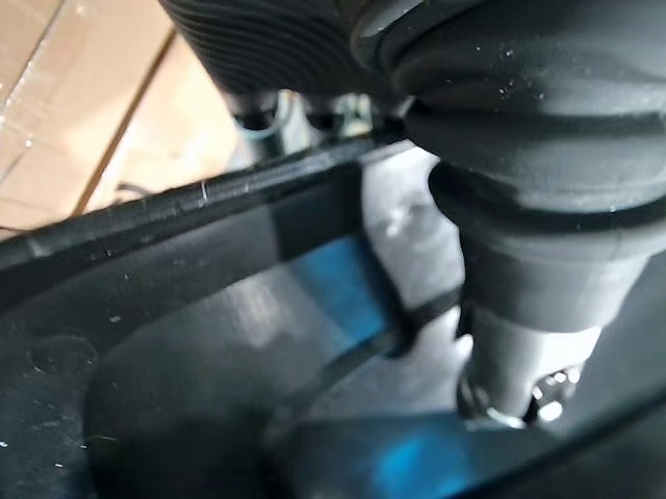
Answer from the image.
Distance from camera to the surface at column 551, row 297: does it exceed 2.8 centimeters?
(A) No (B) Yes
(B)
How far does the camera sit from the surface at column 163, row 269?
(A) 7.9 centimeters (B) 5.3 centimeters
(A)
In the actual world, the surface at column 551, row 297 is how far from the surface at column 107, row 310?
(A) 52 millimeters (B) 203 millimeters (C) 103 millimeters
(C)
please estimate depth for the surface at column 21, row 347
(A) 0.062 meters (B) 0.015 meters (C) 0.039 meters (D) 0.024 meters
(A)
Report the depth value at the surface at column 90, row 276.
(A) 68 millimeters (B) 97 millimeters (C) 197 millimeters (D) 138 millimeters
(A)
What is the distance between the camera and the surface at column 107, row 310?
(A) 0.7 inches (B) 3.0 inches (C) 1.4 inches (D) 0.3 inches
(B)
